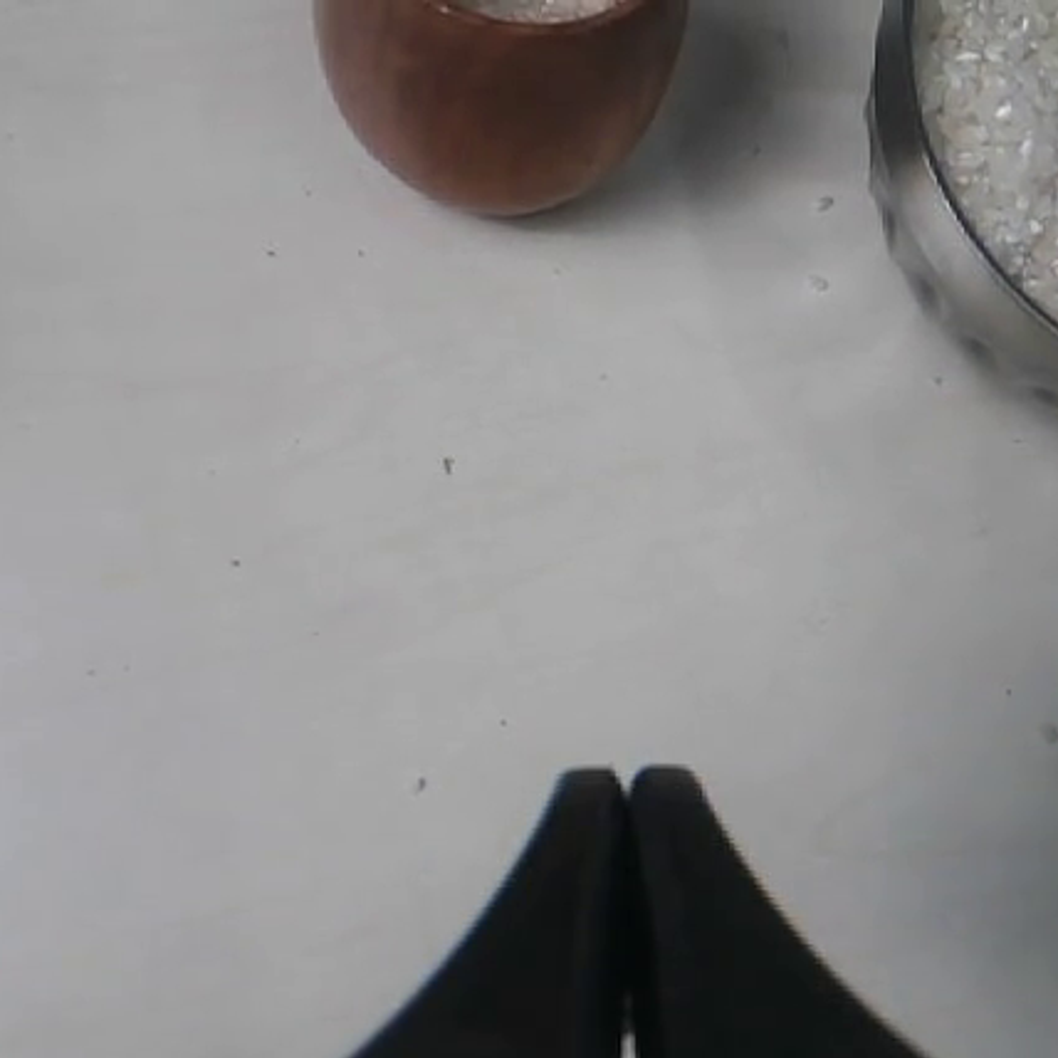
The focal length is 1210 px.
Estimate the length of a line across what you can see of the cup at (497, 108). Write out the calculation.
Actual span ≈ 6.6 cm
Edge pixels: (339, 108), (658, 108)
Span in the image = 658 − 339 = 319 px
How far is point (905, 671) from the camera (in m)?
0.283
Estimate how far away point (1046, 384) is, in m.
0.253
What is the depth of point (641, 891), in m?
0.092
